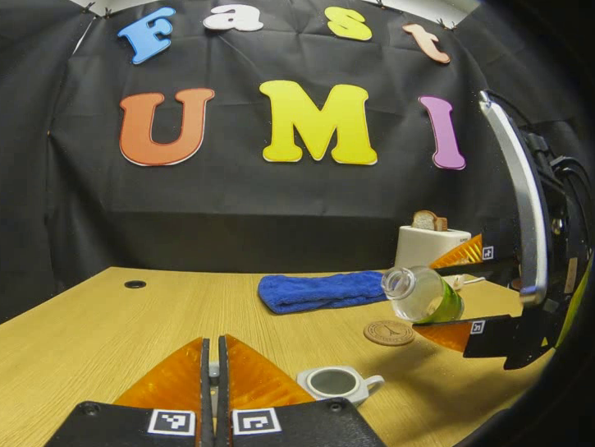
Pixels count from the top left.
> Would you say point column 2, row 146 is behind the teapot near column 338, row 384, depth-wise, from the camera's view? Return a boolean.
true
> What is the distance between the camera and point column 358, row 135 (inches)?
roughly 28.7 in
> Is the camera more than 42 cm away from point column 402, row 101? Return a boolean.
true
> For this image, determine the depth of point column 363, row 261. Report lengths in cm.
roughly 75.3 cm
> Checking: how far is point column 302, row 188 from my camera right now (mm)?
roughly 710 mm
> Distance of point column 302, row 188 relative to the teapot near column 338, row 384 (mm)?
roughly 583 mm
